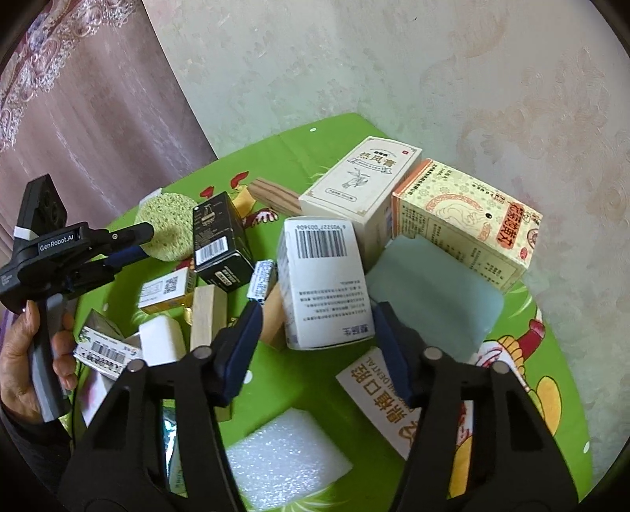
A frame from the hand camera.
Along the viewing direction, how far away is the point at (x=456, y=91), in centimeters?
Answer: Maybe 14.7 cm.
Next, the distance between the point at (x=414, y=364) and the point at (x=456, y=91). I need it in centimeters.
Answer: 20.5 cm or so.
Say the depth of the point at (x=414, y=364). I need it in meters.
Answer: Estimated at 0.068 m.
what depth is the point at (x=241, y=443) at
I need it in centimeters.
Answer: Somewhere near 11.2 cm.
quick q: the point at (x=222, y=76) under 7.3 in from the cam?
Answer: No
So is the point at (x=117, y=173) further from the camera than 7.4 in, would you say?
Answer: Yes
